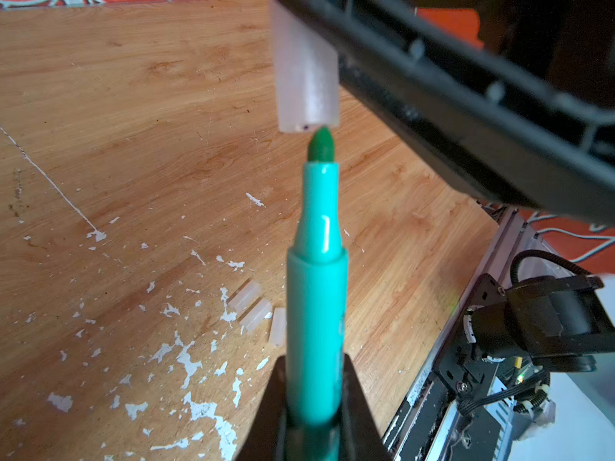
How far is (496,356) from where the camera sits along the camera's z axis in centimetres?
34.7

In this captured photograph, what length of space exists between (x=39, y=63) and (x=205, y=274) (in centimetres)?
35.3

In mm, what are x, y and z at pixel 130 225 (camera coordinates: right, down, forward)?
(-198, -6, 290)

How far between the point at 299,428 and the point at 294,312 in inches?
1.09

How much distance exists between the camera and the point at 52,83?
1.085ft

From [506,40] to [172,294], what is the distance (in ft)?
1.004

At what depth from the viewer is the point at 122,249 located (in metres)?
0.278

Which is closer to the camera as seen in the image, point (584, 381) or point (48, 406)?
point (48, 406)

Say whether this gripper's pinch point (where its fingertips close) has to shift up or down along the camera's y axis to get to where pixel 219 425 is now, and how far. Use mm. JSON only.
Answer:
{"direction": "down", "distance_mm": 119}

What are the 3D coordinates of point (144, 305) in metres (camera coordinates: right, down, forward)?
(-0.164, 0.071, 0.263)

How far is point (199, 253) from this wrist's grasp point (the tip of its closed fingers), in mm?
242

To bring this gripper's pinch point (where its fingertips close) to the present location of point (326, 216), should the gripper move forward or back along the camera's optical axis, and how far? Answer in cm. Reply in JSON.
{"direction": "back", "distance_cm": 4.2}

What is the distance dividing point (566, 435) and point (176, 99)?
0.705 metres

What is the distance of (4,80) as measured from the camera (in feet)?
1.026

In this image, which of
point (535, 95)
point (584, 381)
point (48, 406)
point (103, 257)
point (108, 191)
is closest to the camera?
point (535, 95)

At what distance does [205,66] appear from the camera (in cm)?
43.4

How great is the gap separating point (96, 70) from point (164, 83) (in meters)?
0.086

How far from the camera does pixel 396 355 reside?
327 mm

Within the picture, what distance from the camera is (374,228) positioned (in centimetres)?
40.4

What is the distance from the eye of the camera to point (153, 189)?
31.7cm

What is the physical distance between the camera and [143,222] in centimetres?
29.6

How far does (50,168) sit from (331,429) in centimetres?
38.6

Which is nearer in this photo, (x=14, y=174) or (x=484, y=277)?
(x=14, y=174)

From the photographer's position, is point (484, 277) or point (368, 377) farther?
point (484, 277)

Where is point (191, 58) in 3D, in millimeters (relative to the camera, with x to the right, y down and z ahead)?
(-197, -274, 432)

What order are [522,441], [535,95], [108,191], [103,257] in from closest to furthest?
[535,95] → [103,257] → [108,191] → [522,441]

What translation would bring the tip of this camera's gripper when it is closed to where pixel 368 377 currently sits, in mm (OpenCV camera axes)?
(71, 110, 209)
